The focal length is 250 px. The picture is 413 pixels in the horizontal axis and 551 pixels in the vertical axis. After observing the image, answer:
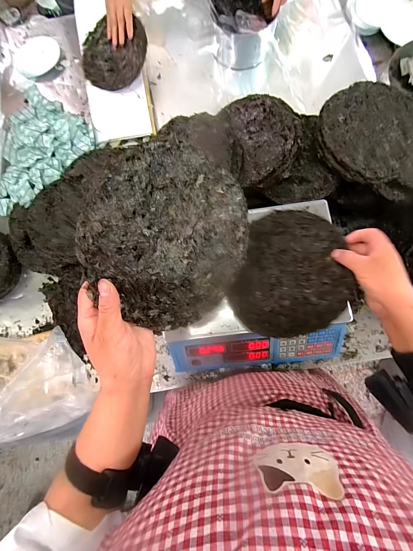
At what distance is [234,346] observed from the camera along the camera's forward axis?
0.49 metres

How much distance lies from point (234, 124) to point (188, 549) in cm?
63.9

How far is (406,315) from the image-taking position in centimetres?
29.7

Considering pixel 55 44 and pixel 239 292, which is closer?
pixel 239 292

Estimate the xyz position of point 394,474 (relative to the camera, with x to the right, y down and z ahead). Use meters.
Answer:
(0.154, 0.163, 0.207)

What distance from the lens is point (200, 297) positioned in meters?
0.32

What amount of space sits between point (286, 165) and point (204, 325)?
357 millimetres

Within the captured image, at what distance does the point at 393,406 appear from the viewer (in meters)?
0.32

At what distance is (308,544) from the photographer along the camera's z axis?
14.8 centimetres

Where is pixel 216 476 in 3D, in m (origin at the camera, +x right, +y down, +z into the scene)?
(0.008, 0.160, 0.201)

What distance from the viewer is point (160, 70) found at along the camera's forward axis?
2.458ft

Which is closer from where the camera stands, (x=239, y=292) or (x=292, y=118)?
(x=239, y=292)

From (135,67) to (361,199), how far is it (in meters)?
0.69

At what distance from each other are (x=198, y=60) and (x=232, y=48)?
0.346ft

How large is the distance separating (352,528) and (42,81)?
45.07 inches

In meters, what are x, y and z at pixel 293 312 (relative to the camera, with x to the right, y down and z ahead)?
(0.131, 0.056, 0.384)

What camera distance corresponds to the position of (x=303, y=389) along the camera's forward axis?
1.296ft

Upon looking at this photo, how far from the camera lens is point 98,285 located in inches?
9.53

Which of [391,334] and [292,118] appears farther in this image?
[292,118]

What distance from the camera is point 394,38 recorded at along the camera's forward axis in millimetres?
699

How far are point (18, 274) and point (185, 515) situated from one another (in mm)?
736

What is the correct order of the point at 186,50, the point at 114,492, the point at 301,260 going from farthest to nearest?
1. the point at 186,50
2. the point at 301,260
3. the point at 114,492

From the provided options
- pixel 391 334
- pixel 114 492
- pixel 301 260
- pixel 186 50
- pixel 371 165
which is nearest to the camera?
pixel 114 492
